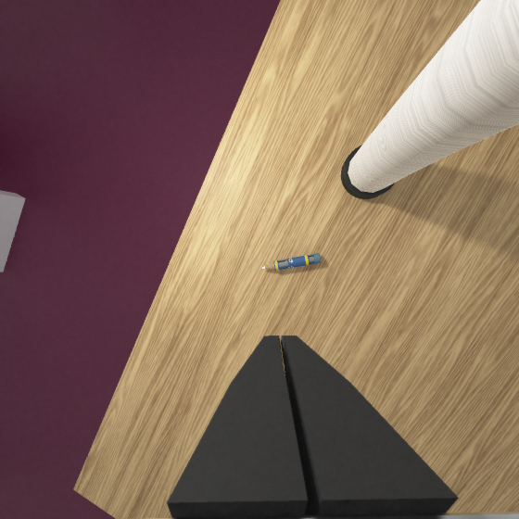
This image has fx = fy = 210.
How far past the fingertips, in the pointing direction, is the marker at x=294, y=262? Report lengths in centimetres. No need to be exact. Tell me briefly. The marker at x=294, y=262: 27 centimetres.
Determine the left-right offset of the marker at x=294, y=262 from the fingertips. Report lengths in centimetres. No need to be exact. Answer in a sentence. It's 6 centimetres right.
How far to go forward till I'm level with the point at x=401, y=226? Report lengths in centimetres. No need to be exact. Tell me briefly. Something like 28 centimetres.
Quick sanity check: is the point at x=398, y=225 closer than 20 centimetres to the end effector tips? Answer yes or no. No
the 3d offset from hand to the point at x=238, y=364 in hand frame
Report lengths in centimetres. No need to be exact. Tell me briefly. About 5 centimetres left, 30 centimetres down and 23 centimetres forward.
